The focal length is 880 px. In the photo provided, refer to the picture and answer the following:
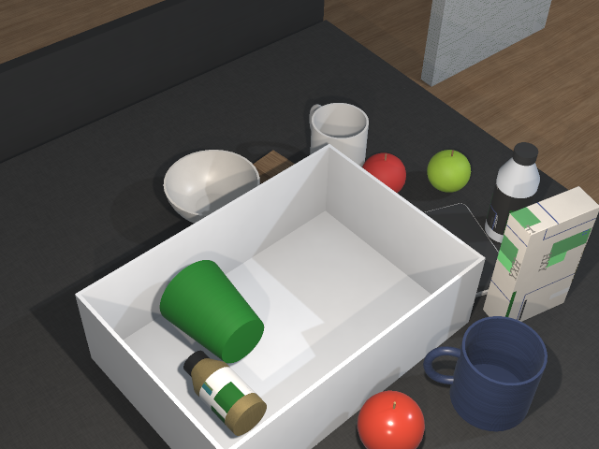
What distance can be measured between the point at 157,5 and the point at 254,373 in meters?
0.613

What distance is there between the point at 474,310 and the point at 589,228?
179 millimetres

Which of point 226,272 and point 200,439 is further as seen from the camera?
point 226,272

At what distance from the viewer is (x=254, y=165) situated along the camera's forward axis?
1.238 meters

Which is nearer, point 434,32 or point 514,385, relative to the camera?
point 514,385

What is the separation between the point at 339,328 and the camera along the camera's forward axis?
107.1 centimetres

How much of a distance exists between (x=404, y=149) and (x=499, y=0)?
5.167ft

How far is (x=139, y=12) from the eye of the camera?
51.69 inches

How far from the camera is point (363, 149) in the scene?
1.209 meters

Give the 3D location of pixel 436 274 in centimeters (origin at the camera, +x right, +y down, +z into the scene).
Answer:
(16.9, 6.2, 108.2)

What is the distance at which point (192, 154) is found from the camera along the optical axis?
121.3 centimetres

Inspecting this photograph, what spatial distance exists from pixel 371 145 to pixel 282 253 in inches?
10.10

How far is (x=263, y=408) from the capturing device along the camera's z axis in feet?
3.160

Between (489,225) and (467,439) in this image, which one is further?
(489,225)

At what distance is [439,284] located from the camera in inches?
42.82

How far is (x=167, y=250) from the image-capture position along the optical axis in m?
1.013

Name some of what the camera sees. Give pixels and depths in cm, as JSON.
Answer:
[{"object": "bottle", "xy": [513, 189], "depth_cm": 110.9}, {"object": "box", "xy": [540, 254], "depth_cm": 99.3}, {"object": "cup", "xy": [211, 311], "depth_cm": 98.3}, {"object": "bowl", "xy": [208, 182], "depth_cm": 123.3}]

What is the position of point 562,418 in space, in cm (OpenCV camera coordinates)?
(29.9, 22.1, 99.4)
